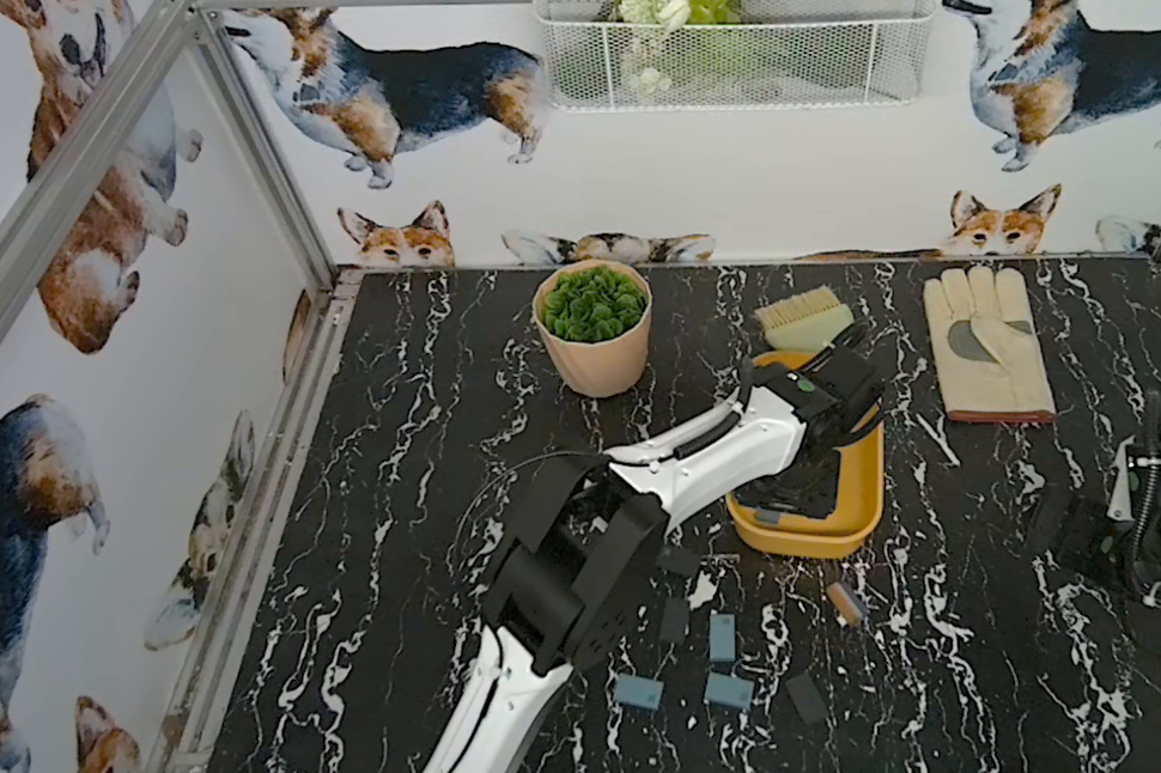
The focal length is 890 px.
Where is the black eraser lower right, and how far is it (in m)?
(803, 695), 0.864 m
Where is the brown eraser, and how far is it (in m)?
(842, 600), 0.924 m
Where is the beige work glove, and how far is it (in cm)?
(983, 318), 116.0 cm
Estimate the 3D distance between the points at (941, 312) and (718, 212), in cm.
33.0
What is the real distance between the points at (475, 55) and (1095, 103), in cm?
74.1
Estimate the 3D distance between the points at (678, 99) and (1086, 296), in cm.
63.8
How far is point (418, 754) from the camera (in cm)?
83.4
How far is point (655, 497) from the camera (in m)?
0.585
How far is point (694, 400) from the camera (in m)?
1.094
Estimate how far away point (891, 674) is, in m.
0.882
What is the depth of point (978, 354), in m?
1.135
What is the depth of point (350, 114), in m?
1.079
